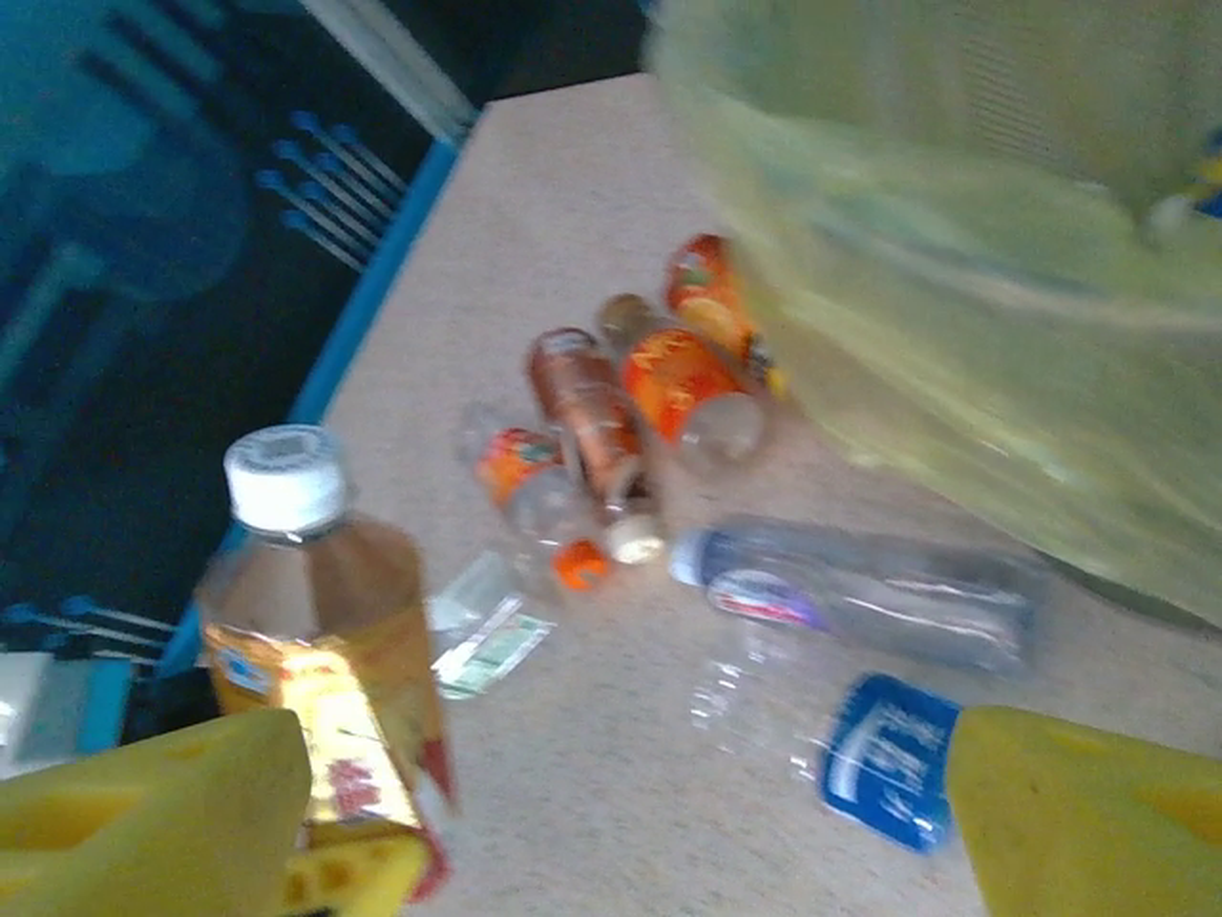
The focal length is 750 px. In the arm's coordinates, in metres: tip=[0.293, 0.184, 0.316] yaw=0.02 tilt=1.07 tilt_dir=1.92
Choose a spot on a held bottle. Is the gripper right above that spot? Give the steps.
Held bottle: at (316, 631)
Where the gripper would land: (986, 848)
Gap right in the picture ≈ -0.126 m
Gap up in the picture ≈ 0.048 m
Picture right, in the arm's axes = (cos(yaw), sin(yaw)) = (cos(0.02), sin(0.02)) = (1.000, 0.020)
Picture up, in the arm's axes = (-sin(yaw), cos(yaw)) = (-0.020, 1.000)
Move = gap right × picture right + gap up × picture up = -0.126 × (1.000, 0.020) + 0.048 × (-0.020, 1.000) = (-0.127, 0.045) m
Target = tip + move = (0.293, 0.184) + (-0.127, 0.045) = (0.166, 0.229) m
Length of the move = √((-0.127)² + 0.045²) = 0.135 m
Lined up (within 0.02 m)? 0.135 ≥ 0.02, so no
